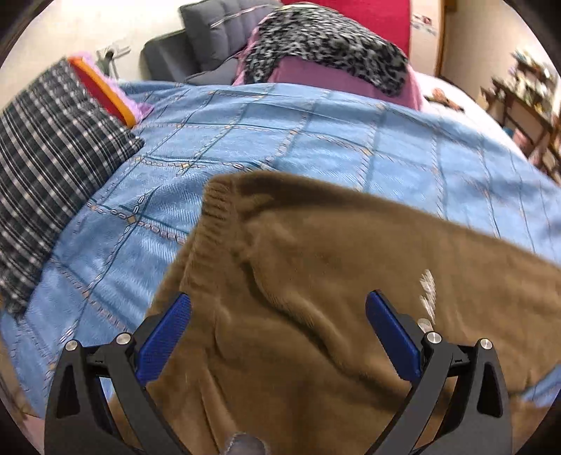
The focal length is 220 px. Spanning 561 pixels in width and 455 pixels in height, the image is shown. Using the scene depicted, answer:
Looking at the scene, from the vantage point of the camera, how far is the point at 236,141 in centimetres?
33.8

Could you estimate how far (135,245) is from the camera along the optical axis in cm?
22.9

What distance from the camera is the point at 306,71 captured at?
625 mm

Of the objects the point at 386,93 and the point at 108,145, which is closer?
the point at 108,145

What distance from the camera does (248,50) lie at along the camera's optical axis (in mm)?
811

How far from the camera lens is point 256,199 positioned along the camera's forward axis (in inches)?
8.92

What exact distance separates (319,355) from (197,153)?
33.6 cm

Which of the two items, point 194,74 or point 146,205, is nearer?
point 146,205

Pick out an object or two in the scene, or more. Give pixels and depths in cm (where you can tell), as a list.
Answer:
- grey headboard [217,21]
- plaid pillow [46,168]
- waistband [207,238]: 19.5 cm

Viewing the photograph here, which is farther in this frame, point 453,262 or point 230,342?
point 453,262

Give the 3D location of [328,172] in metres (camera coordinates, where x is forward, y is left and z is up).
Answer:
(0.291, -0.071, 0.084)

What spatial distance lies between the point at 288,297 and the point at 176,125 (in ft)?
1.433

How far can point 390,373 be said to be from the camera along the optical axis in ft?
0.405

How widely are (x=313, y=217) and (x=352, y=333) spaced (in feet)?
0.409

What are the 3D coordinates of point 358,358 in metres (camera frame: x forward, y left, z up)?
(0.142, -0.064, -0.101)

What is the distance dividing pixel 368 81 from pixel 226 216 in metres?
0.752

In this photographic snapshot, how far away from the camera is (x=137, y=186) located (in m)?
0.294

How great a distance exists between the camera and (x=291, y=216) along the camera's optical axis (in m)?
0.229
